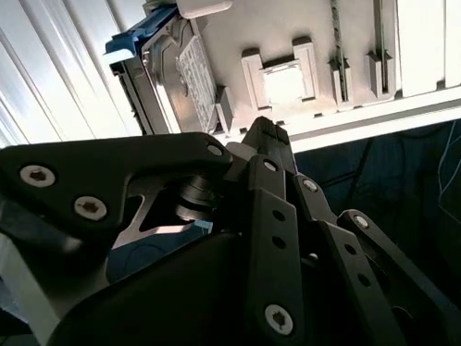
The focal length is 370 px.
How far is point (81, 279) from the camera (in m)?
0.071
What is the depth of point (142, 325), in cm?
6.1
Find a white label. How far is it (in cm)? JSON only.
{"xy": [193, 68], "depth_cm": 28.1}
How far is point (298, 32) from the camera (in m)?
0.327
